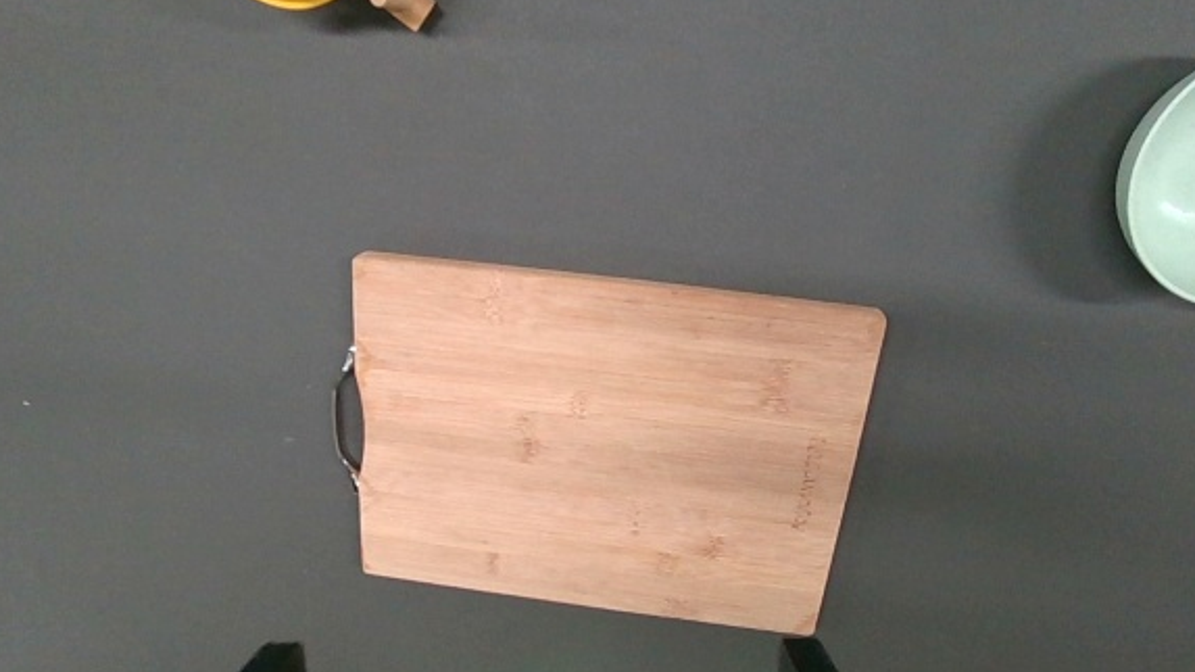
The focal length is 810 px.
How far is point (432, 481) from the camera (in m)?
0.558
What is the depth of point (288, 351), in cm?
54.4
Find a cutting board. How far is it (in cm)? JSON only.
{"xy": [601, 441], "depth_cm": 53.2}
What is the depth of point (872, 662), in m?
0.586
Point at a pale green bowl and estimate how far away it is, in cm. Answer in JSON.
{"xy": [1185, 195], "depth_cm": 44.1}
